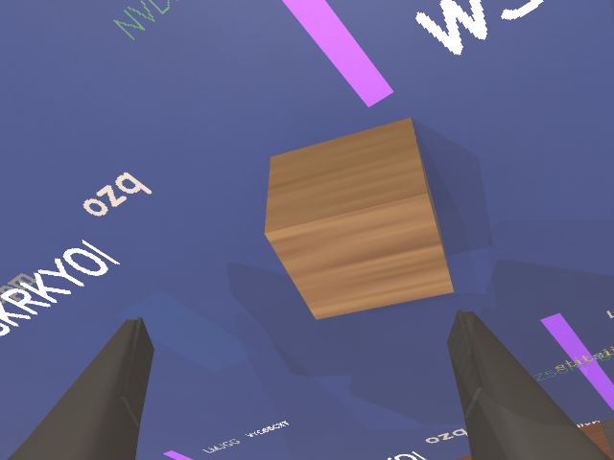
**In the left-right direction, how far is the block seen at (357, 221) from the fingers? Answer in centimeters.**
right 1 cm

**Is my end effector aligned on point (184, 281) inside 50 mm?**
yep

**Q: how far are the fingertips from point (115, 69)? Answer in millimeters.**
64 mm

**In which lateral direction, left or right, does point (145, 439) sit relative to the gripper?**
left

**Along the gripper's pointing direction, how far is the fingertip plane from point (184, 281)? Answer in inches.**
1 in

